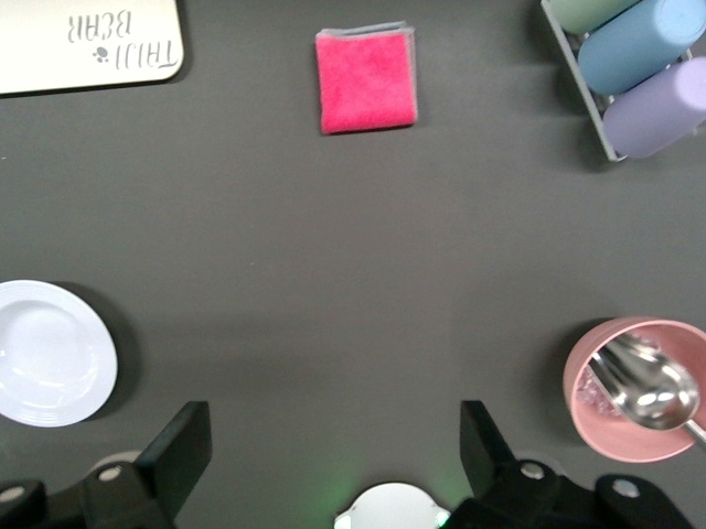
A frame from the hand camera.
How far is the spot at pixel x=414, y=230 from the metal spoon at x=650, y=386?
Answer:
36.7 cm
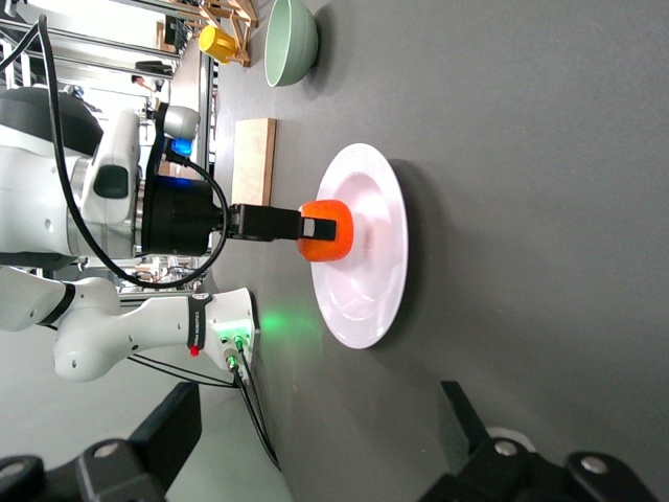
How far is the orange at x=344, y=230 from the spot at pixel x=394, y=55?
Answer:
19.4 cm
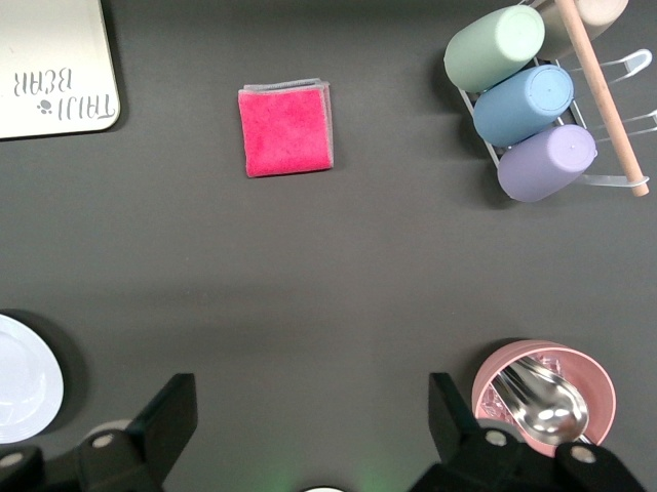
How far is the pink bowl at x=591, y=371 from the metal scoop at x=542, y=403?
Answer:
8.1 cm
